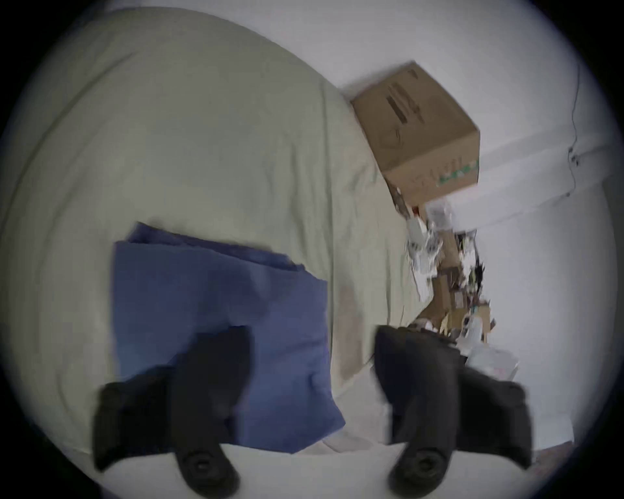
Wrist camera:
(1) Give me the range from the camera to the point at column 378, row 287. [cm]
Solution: 39.9 cm.
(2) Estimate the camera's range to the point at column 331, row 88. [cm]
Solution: 66.6 cm.
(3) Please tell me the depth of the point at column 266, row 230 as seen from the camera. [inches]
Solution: 8.6 in.
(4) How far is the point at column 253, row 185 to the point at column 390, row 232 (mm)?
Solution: 478 mm.
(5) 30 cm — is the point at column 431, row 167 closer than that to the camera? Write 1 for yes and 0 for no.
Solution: 0
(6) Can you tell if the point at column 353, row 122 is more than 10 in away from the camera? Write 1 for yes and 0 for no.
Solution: 1
